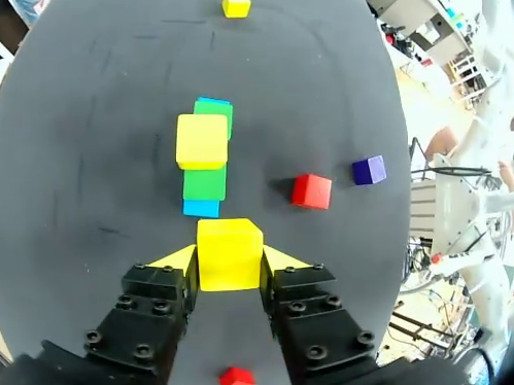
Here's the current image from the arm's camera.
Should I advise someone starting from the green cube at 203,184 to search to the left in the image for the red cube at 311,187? No
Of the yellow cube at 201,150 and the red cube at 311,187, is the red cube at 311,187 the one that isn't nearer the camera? Yes
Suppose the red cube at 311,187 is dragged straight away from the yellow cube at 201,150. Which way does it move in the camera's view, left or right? Right
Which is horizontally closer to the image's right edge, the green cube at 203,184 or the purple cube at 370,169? The purple cube
